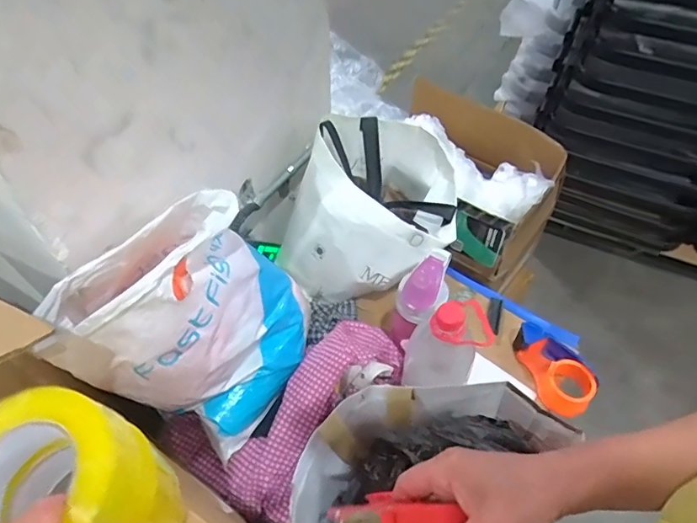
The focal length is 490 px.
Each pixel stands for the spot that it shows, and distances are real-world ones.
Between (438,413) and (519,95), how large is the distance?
4.653 ft

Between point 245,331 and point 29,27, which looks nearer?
point 29,27

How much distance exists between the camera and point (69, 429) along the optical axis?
33.6cm

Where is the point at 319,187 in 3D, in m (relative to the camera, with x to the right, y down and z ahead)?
(-0.048, -0.122, 0.800)

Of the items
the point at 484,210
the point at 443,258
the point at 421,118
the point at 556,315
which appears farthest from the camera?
the point at 556,315

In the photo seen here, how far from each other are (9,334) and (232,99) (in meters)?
0.459

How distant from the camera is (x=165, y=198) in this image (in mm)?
690

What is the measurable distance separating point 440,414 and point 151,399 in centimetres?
37.4

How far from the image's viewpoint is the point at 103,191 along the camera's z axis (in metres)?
0.593

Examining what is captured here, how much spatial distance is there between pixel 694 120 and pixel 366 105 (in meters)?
0.912

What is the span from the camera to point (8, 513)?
34.4 cm

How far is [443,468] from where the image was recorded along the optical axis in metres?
0.324

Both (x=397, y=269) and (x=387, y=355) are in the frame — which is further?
(x=397, y=269)

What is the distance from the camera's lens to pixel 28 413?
328 mm

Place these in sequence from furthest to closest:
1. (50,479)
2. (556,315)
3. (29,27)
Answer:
(556,315)
(29,27)
(50,479)

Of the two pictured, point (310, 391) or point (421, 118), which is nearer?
point (310, 391)

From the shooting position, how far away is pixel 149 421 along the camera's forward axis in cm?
72.1

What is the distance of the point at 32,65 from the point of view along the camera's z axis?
458mm

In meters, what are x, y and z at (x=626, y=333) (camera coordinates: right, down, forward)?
(0.923, 0.240, 1.610)

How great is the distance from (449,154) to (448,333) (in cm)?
56.1

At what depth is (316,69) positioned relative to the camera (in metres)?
0.873

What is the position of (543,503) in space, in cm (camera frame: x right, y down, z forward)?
(12.3, 15.2, 30.6)

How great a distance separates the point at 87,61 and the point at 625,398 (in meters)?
1.546
